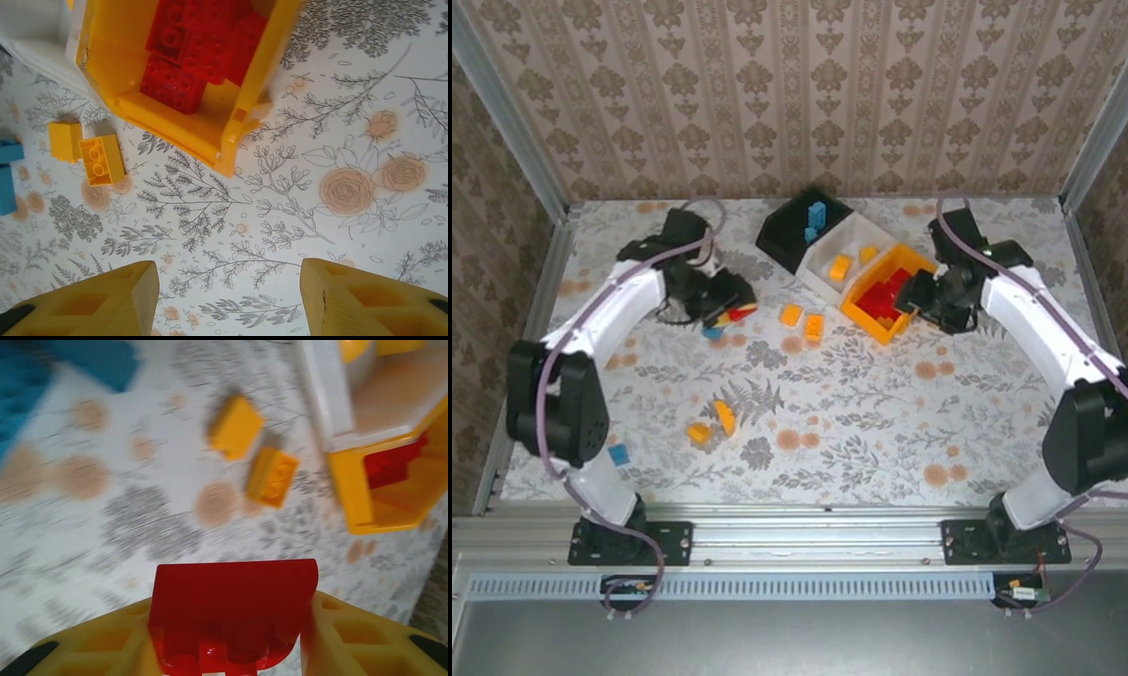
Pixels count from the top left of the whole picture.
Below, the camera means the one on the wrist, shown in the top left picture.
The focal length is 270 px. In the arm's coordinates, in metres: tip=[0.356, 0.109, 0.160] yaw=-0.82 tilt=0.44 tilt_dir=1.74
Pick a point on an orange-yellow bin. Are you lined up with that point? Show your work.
Orange-yellow bin: pixel (190, 123)
Spot straight below the gripper: (292, 175)
Gap right in the image ≈ -0.077 m
Gap up in the image ≈ 0.045 m
Image right, in the arm's axes = (cos(yaw), sin(yaw)) = (cos(-0.82), sin(-0.82)) = (0.682, -0.731)
Image up, in the arm's axes = (-sin(yaw), cos(yaw)) = (0.731, 0.682)
Move = gap right × image right + gap up × image up = -0.077 × (0.682, -0.731) + 0.045 × (0.731, 0.682) = (-0.020, 0.087) m
Goal = tip + move = (0.356, 0.109) + (-0.020, 0.087) = (0.336, 0.196) m
Length of the move = √((-0.020)² + 0.087²) = 0.089 m
Lined up (within 0.02 m)? 0.089 ≥ 0.02, so no
